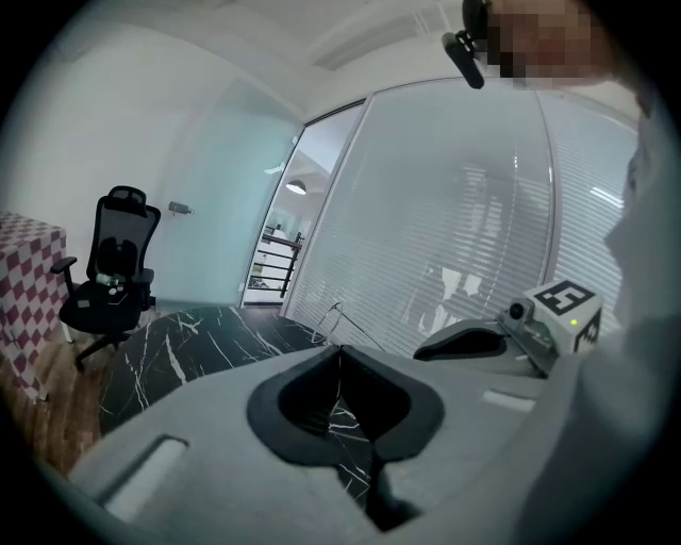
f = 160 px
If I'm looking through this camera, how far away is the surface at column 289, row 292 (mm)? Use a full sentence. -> From where the picture was taken, the surface at column 289, row 292 is about 1035mm away.
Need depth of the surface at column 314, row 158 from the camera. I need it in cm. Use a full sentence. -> The range from the camera to the surface at column 314, row 158 is 197.8cm.
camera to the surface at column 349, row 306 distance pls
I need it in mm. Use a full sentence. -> The surface at column 349, row 306 lies at roughly 756mm from the camera.
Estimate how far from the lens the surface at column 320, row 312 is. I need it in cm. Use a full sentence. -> From the viewpoint of this photo, the surface at column 320, row 312 is 86.3cm away.
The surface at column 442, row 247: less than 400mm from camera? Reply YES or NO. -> NO
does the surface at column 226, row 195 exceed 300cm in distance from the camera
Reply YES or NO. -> NO
